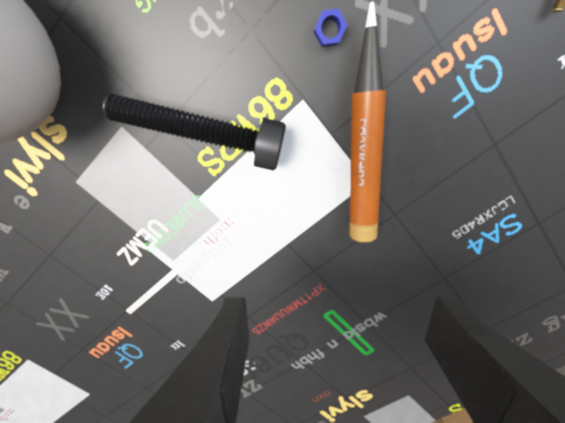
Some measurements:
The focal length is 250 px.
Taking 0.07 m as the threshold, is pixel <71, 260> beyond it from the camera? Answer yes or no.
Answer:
Yes
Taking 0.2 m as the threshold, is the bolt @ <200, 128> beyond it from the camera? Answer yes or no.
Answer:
No
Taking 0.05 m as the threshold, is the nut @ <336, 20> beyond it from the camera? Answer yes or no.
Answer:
Yes
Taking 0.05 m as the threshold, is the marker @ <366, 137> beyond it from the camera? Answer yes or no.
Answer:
Yes
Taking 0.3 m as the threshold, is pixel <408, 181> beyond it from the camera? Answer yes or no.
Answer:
No
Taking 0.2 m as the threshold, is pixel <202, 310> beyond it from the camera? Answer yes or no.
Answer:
No
